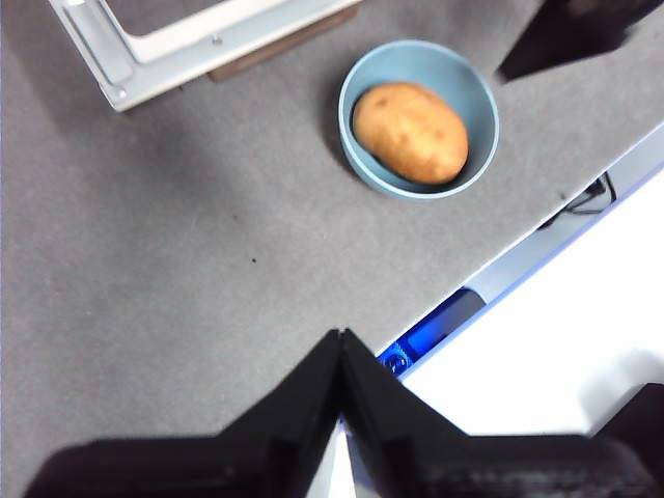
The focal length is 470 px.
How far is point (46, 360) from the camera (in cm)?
31.8
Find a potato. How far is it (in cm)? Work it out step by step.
Pixel: (405, 123)
Endpoints: (361, 97), (462, 165)
Span in the image = √((462 - 361)² + (165 - 97)²) = 122 px
True span ≈ 9.0 cm
Depth = focal length × true span / span in the image = 470 × 9.0 / 122 = 34.7 cm
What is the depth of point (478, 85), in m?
0.356
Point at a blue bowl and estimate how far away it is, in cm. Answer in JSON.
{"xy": [430, 64], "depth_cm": 36.4}
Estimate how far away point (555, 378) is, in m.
0.364
